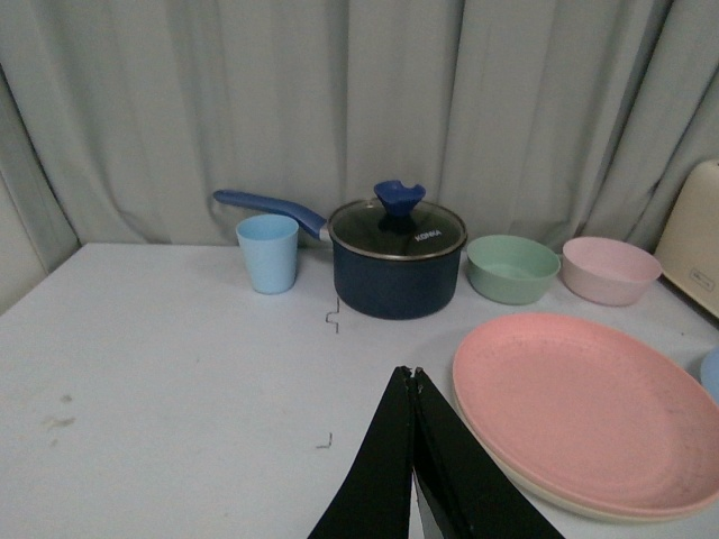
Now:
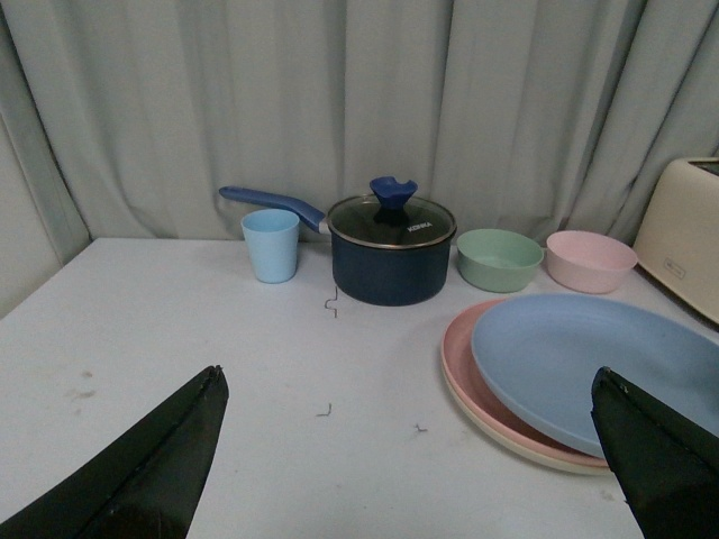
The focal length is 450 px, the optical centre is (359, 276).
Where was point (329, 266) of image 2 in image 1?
[331, 275]
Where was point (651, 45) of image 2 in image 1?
[681, 37]
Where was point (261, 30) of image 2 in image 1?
[256, 22]
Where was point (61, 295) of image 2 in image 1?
[43, 307]
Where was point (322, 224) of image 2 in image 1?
[323, 230]
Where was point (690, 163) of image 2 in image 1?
[717, 166]
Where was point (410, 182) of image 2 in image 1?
[417, 186]
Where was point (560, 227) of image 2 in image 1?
[576, 232]
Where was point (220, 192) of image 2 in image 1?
[215, 196]
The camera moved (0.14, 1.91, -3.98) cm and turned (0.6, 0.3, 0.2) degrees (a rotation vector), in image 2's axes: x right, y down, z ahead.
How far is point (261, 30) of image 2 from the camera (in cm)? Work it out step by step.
Match in image 1: (256, 22)
Lens distortion: small
Without the rotation = (256, 22) rotated by (-0.6, -0.3, -0.2) degrees = (253, 28)
Parallax in x = 253 - 261 = -8 px, too small to triangulate
Depth ≈ 52.5 cm
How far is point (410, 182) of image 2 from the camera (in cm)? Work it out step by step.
Match in image 1: (417, 186)
Lens distortion: small
Without the rotation = (417, 186) rotated by (-0.6, -0.3, -0.2) degrees = (414, 191)
Parallax in y = 191 - 182 = 9 px, too small to triangulate
Depth ≈ 57.0 cm
